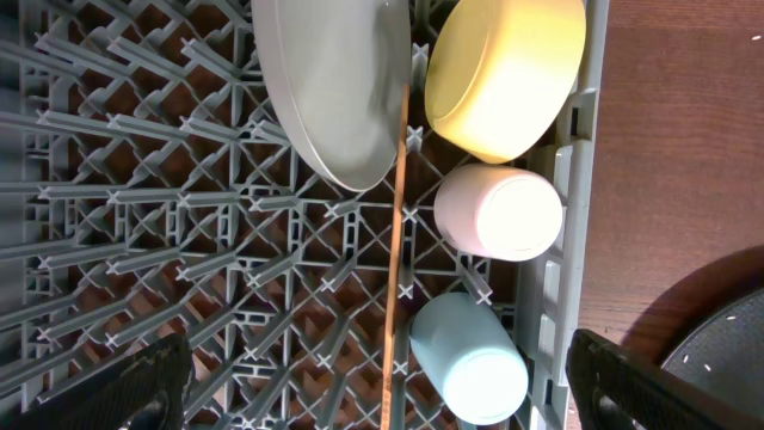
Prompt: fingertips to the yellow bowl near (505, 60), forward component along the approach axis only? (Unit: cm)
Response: 14.9

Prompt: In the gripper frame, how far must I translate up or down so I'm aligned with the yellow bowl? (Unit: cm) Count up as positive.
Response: 5.6

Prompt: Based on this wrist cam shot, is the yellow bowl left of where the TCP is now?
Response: no

